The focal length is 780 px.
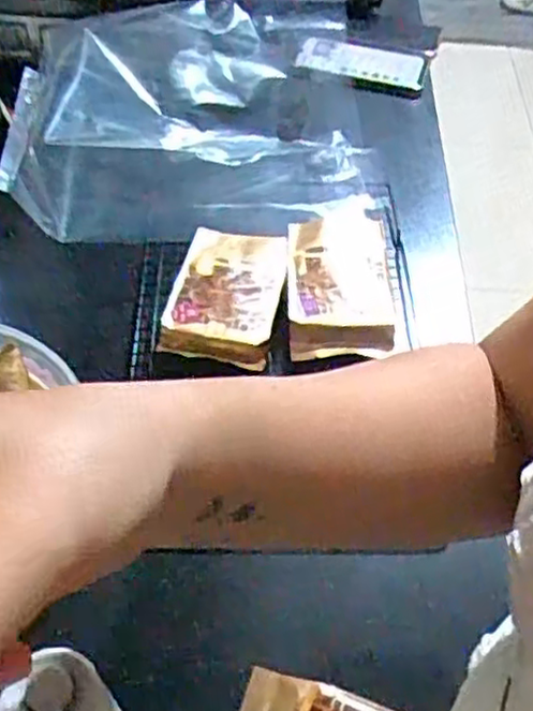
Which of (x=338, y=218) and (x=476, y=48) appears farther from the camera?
(x=476, y=48)

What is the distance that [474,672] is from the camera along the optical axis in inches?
16.62

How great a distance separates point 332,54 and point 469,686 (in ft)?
2.538

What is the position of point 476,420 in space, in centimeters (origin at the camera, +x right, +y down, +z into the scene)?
(9.0, 2.8, 33.0)

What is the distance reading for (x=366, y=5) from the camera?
1.042m

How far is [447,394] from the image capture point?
0.329 meters

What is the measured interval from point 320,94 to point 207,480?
28.23 inches

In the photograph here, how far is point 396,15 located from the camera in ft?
3.342

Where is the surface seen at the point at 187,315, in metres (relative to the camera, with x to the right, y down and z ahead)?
(-0.066, -0.033, 0.644)

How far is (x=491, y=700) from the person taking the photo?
0.392 metres

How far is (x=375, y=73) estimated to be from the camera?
3.112 ft

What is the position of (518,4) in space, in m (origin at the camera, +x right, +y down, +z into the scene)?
(0.812, -1.129, 2.492)

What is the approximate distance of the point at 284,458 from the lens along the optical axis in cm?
25.7

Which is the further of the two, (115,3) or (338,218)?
(115,3)

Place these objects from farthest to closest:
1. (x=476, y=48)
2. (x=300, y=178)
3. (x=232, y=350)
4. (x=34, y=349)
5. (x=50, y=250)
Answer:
(x=476, y=48) > (x=300, y=178) > (x=50, y=250) > (x=232, y=350) > (x=34, y=349)

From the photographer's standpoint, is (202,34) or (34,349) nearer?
(34,349)

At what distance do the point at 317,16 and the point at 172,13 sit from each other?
6.73 inches

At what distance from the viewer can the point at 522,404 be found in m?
0.338

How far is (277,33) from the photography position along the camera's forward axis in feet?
2.865

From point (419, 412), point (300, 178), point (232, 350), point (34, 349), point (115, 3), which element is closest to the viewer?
point (419, 412)

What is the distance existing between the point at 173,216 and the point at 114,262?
0.072 meters

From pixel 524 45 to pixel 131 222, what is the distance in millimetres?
2085

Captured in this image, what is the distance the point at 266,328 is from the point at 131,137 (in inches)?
9.35
